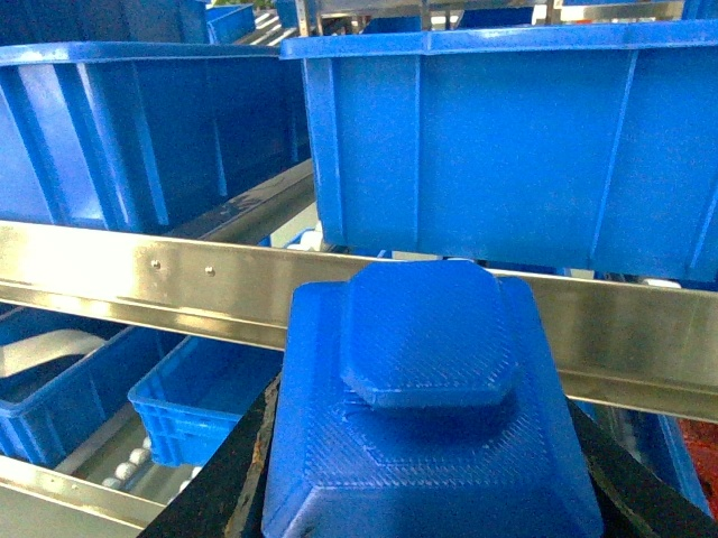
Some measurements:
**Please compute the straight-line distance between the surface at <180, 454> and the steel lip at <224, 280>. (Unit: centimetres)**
Approx. 61.2 centimetres.

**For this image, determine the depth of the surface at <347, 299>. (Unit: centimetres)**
Approx. 7.3 centimetres.

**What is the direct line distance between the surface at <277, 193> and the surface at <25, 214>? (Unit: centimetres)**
Approx. 24.9 centimetres.

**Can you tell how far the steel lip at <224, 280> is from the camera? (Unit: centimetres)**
Approx. 38.1 centimetres.

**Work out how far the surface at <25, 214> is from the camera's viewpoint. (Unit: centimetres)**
Approx. 44.5 centimetres.

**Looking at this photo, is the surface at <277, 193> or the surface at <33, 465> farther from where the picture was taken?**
The surface at <33, 465>.

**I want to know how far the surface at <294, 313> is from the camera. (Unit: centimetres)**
Approx. 7.9 centimetres.

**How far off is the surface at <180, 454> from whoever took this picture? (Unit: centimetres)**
Approx. 84.4 centimetres.

